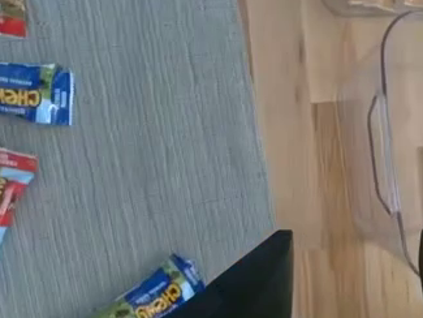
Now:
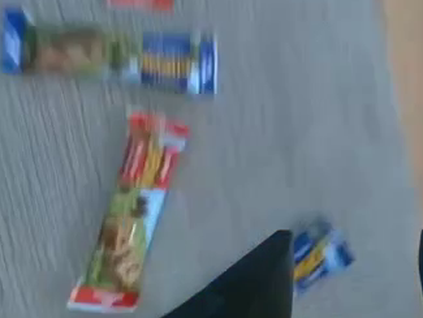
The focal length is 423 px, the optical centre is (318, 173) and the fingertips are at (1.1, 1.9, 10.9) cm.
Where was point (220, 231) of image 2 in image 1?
[66, 269]
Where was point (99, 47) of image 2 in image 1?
out of view
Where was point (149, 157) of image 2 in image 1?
out of view
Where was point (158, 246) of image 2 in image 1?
out of view
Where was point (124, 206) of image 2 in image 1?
out of view
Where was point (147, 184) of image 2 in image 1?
out of view
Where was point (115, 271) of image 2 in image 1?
out of view
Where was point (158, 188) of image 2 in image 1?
out of view
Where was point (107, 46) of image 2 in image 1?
out of view
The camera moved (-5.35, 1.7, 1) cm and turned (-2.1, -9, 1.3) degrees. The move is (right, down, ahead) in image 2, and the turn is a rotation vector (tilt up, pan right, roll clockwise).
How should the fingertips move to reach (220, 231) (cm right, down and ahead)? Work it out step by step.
Same point in image 1: (66, 269)
Lens distortion: small
Corrected for the turn = (66, 269) rotated by (2.1, 9, -1.3) degrees = (152, 251)
Shift in x = 152 − 220 = -68 px
Pixels from centre = 152 − 318 = -166 px
Depth = (focal length × move right − pixels from centre × move ahead) / shift = (423 × (-5.35) − (-166) × 1) / (-68) = (-2263.05 − (-166)) / (-68) = -2097.05 / (-68) = 30.8 cm
Right of the camera = (x − centre x) × depth / focal length = (220 − 318) × 30.8 / 423 = -7.1 cm
Down from the camera = (y − centre y) × depth / focal length = (231 − 173) × 30.8 / 423 = 4.2 cm
From the fingertips = (right, down, depth) − fingertips = (-7.1, 4.2, 30.8) − (1.1, 1.9, 10.9) = (-8.2, 2.3, 19.9) cm
If I closed now, would that point be between the fingertips? no
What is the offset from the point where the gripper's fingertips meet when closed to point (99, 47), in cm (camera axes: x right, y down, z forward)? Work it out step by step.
Same point in image 1: out of view, so can't triangulate
Depth ≈ 28.5 cm
Right of the camera = (x − centre x) × depth / focal length = (99 − 318) × 28.5 / 423 = -14.8 cm
Down from the camera = (y − centre y) × depth / focal length = (47 − 173) × 28.5 / 423 = -8.5 cm
From the fingertips = (right, down, depth) − fingertips = (-14.8, -8.5, 28.5) − (1.1, 1.9, 10.9) = (-15.9, -10.4, 17.6) cm
If I closed now, would that point be between the fingertips? no
